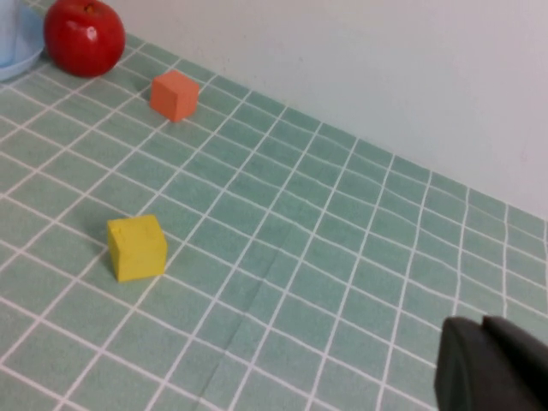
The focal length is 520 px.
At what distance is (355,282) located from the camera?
48.6 centimetres

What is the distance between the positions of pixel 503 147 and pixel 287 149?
25.7 cm

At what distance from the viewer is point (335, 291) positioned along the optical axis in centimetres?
47.0

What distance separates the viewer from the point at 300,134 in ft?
2.080

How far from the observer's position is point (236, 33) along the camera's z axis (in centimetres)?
63.7

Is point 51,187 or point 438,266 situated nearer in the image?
point 51,187

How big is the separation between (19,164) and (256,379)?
0.946 feet

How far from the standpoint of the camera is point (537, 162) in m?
0.618

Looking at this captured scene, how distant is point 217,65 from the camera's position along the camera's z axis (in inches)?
26.43

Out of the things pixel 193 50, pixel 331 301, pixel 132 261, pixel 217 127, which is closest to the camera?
pixel 132 261

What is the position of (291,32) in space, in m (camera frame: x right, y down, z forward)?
(0.029, -0.213, 0.614)

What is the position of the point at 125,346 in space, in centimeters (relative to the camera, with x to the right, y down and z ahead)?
(-10.2, 9.7, 37.3)

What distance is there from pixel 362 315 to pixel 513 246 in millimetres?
248

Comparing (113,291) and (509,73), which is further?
(509,73)

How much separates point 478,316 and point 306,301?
0.581ft

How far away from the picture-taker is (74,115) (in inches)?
21.33

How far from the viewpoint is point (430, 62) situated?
58.5 cm

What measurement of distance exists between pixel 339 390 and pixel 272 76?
0.405 metres

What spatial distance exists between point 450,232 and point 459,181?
0.108 meters

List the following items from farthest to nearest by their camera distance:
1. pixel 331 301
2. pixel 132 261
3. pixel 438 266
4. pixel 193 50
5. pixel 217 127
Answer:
1. pixel 193 50
2. pixel 217 127
3. pixel 438 266
4. pixel 331 301
5. pixel 132 261

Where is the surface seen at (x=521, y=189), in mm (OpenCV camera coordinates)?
(314, -27, 645)

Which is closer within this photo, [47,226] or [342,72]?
[47,226]

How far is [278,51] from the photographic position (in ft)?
2.081
